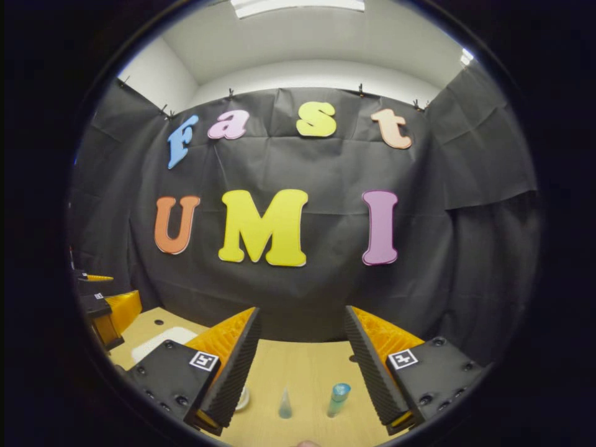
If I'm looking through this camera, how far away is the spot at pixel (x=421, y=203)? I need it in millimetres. 778
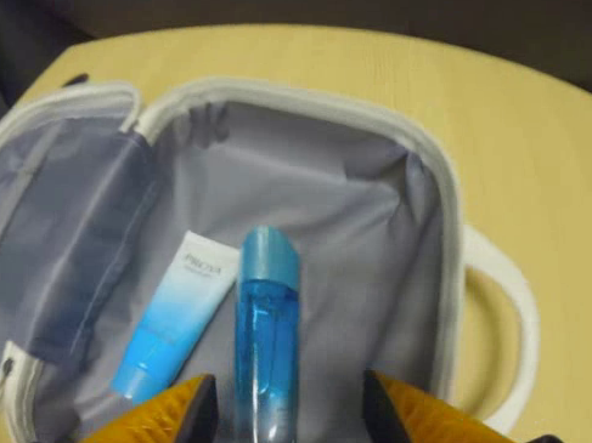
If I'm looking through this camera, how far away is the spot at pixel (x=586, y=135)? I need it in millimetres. 394
